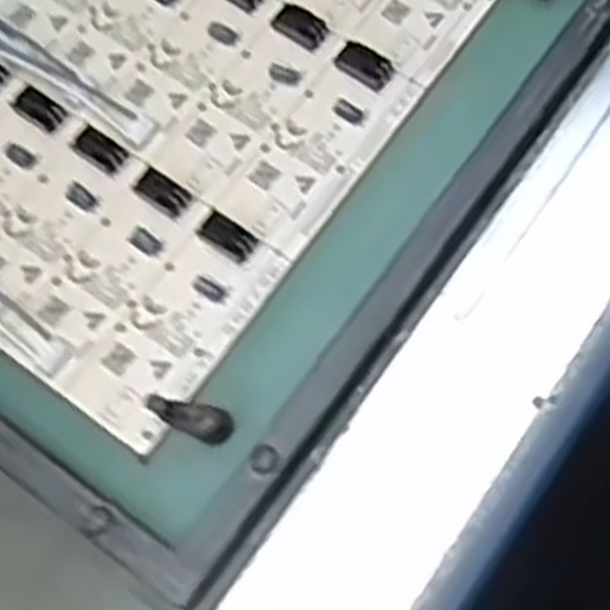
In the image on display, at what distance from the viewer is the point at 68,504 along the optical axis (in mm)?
285

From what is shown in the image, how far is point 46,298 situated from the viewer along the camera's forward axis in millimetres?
312

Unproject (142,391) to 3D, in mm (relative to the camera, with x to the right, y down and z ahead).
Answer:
(-43, 23, 302)

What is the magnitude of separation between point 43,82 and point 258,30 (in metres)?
0.065

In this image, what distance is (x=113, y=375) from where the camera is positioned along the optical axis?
0.304 meters

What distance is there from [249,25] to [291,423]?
12.5cm

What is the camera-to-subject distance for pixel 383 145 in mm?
311

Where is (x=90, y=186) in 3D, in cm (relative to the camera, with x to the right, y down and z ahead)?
(-6.1, -3.5, 31.8)

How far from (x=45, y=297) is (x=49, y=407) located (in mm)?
31

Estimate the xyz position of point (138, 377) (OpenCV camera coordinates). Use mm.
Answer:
(-44, 19, 303)

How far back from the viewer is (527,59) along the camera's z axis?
0.997ft

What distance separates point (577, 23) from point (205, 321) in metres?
0.136

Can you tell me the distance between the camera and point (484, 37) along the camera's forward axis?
1.027 ft

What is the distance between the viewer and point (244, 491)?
0.280 metres

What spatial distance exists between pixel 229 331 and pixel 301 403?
0.035 meters

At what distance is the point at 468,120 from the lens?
11.95 inches

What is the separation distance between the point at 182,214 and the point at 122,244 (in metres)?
0.019

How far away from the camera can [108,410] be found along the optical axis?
0.991ft
